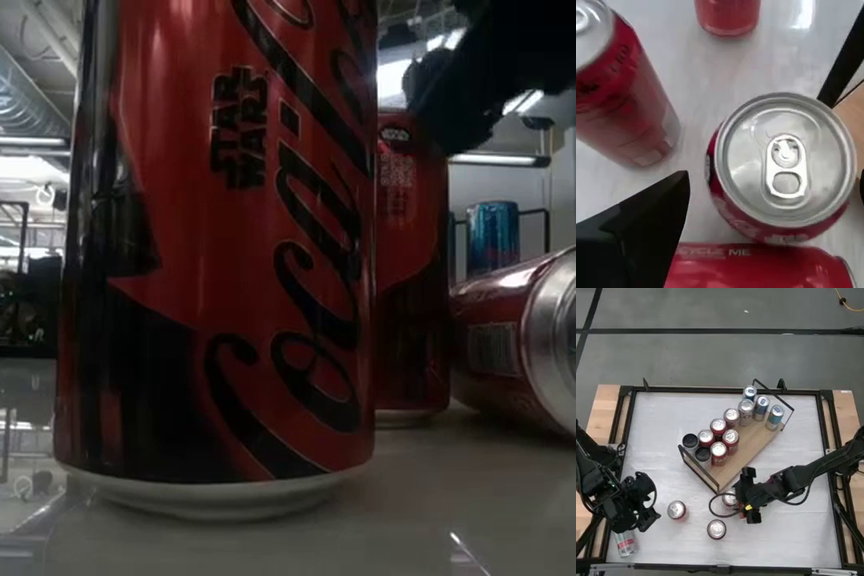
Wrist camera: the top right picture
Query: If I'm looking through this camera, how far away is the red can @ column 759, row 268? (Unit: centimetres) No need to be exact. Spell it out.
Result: Fourteen centimetres.
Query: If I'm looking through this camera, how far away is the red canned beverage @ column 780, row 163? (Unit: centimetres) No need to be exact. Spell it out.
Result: Ten centimetres.
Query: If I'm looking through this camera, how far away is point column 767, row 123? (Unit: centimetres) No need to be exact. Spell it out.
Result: Ten centimetres.
